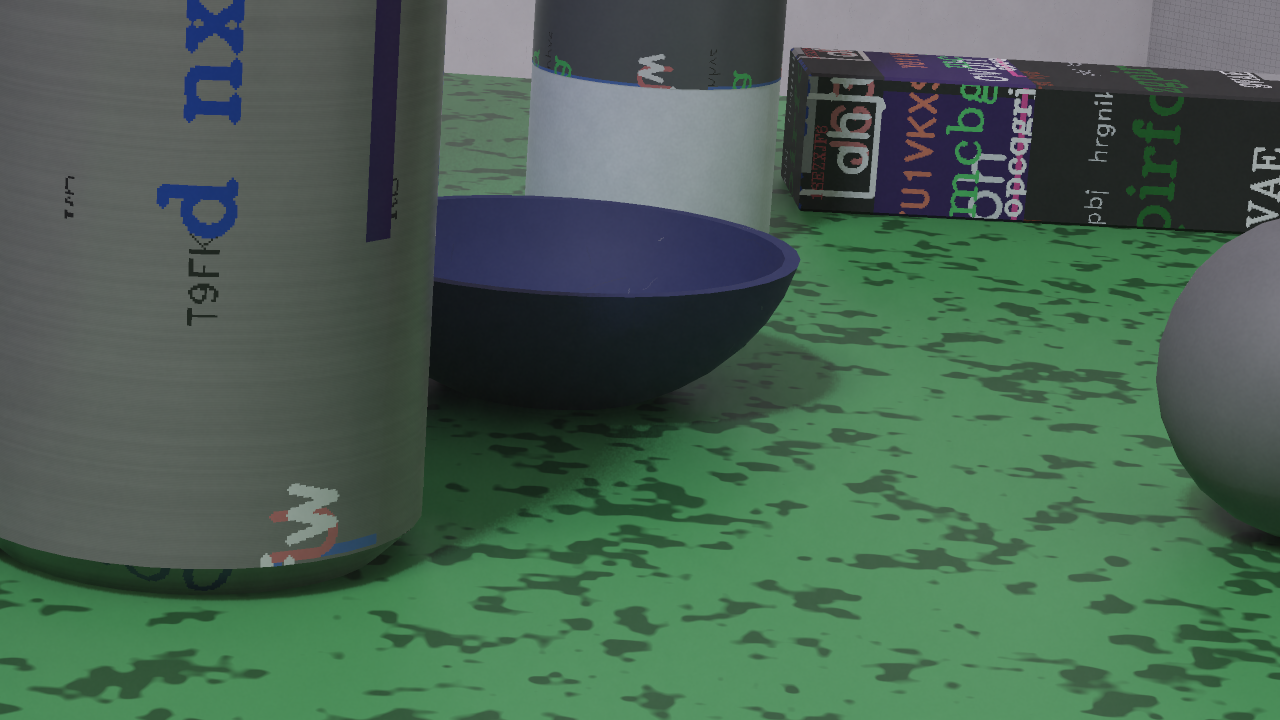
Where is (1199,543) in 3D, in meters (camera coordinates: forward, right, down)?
(0.544, 0.096, 0.031)

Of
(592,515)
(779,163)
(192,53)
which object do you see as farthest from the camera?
(779,163)

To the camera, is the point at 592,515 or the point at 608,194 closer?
the point at 592,515

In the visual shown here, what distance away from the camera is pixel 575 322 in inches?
22.65

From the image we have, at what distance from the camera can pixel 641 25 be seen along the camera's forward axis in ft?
2.409

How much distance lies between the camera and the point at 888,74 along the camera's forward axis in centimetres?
81.2

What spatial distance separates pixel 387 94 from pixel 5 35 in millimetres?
57

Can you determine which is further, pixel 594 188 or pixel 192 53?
pixel 594 188

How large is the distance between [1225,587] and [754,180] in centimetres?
25.8

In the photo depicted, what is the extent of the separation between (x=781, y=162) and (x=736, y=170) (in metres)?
0.134

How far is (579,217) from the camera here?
66.0cm

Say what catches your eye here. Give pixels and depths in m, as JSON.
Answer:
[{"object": "bowl", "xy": [593, 329], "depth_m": 0.577}]

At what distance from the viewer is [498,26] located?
402.3 cm

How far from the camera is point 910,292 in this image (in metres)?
0.727

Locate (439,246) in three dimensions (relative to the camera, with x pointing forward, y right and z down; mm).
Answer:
(650, -41, -23)

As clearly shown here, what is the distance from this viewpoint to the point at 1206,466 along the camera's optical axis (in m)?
0.536

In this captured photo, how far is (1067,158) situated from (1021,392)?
0.186 meters

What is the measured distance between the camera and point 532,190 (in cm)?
76.3
